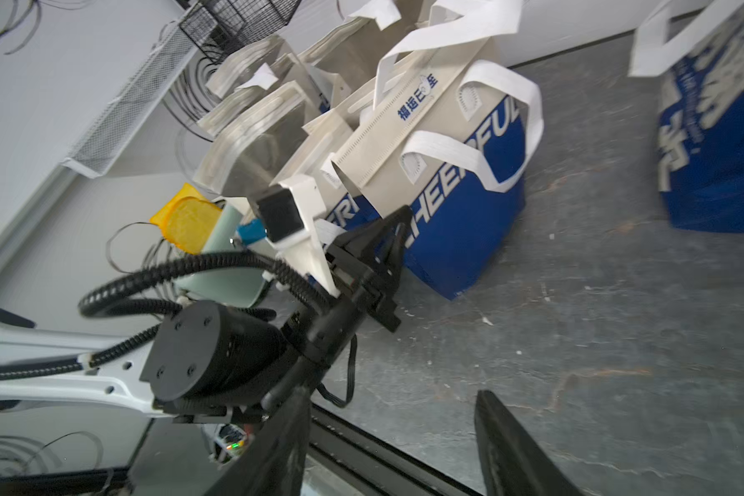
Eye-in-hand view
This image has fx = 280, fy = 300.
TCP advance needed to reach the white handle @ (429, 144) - 19.3 cm
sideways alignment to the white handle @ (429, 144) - right 3.1 cm
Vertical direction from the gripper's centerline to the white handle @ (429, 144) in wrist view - up
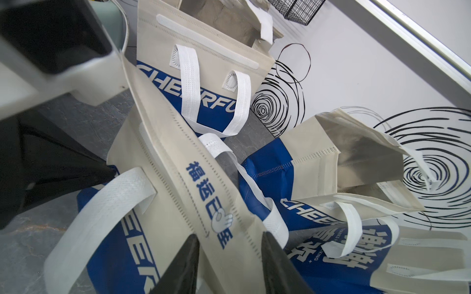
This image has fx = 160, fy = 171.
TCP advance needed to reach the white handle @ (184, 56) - 17.4 cm
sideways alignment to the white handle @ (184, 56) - left 6.2 cm
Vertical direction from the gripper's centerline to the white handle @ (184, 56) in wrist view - up
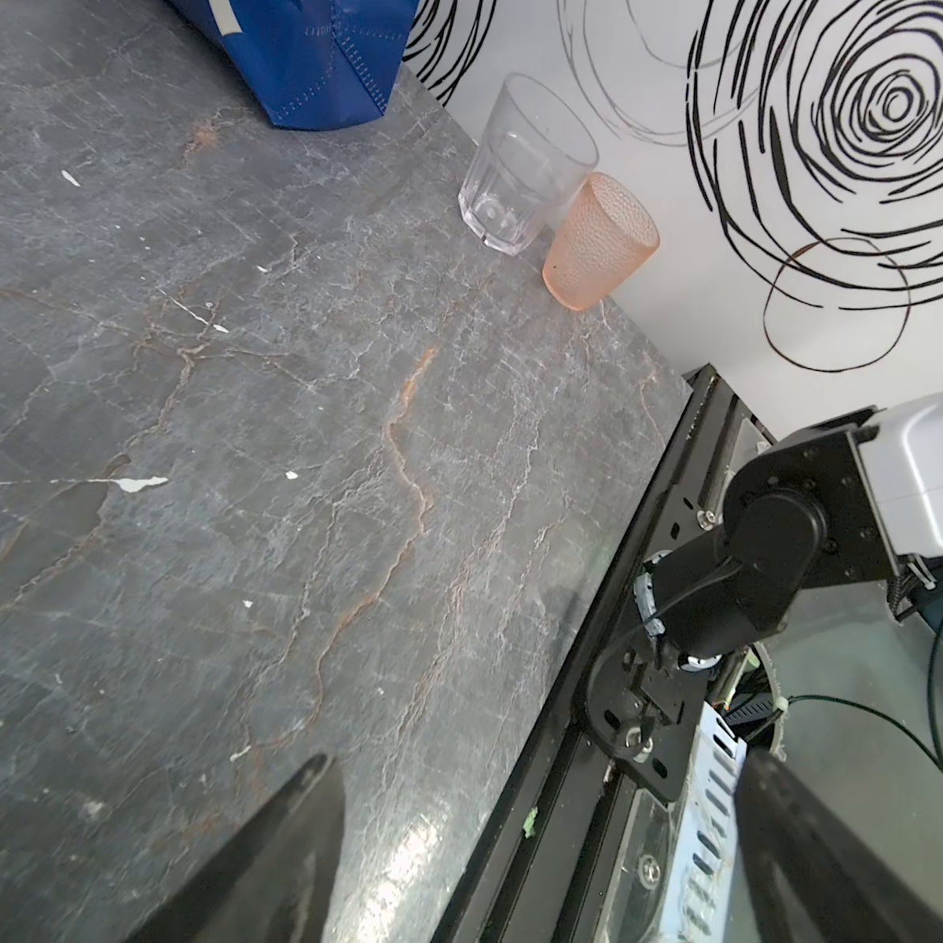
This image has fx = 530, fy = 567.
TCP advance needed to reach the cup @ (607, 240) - 36.4 cm
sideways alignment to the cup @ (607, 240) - right 5.3 cm
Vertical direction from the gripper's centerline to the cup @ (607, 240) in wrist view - up
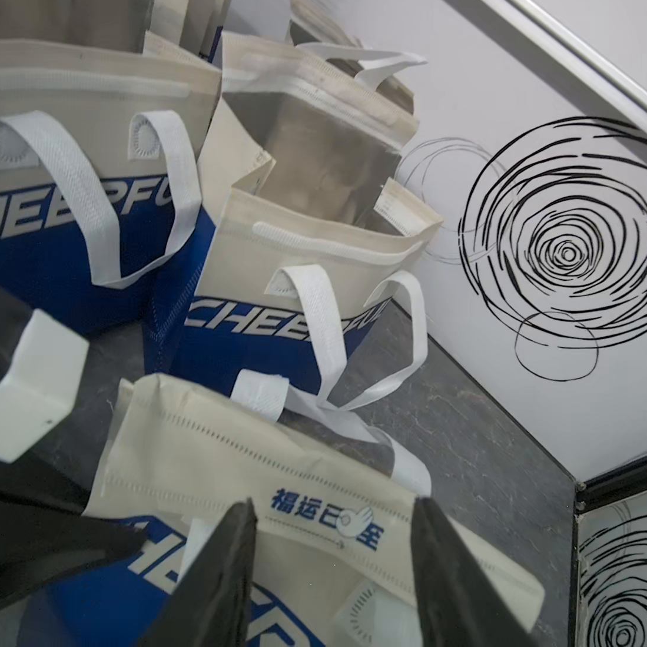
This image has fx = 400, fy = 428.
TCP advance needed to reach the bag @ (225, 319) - 18.6 cm
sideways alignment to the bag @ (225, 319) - left 8.1 cm
